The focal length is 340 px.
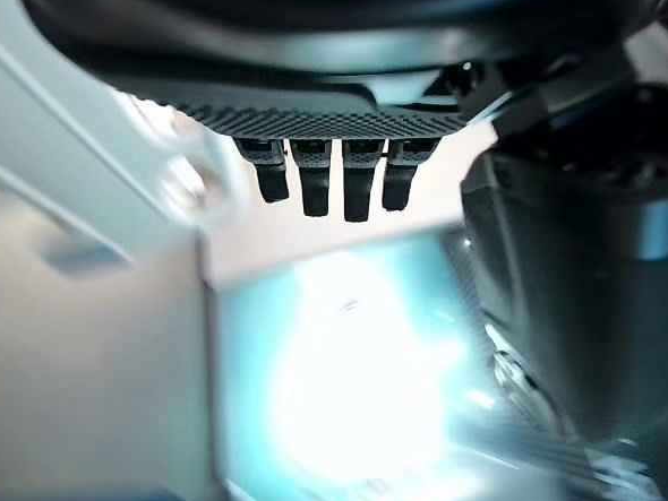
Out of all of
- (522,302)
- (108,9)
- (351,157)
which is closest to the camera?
(108,9)

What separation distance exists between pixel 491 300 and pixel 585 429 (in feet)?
0.092

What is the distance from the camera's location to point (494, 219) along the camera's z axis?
0.206 ft

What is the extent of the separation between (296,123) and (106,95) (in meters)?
0.446

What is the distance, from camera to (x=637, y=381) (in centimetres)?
5.3

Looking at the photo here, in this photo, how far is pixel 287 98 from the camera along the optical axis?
0.200 ft

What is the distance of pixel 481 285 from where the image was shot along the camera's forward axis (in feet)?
0.250

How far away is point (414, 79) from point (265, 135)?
0.043 metres

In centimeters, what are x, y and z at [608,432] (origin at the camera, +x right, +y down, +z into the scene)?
(4.9, 3.3, 5.9)

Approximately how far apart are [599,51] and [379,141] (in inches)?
2.83

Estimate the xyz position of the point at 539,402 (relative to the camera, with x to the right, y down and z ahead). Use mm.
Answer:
(44, 32, 72)

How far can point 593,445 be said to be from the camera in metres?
0.066

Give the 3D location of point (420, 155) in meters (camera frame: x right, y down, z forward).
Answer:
(0.030, -0.033, 0.120)

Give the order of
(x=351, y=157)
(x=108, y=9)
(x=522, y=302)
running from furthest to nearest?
(x=351, y=157) > (x=522, y=302) > (x=108, y=9)

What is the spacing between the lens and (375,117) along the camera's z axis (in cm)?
7.1

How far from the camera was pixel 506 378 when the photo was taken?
87mm

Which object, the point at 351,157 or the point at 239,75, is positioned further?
the point at 351,157

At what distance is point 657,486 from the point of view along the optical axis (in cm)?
8.5

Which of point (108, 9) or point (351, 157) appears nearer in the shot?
point (108, 9)

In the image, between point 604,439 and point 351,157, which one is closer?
point 604,439

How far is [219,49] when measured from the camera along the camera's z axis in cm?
4.9

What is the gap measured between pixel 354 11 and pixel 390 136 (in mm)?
44
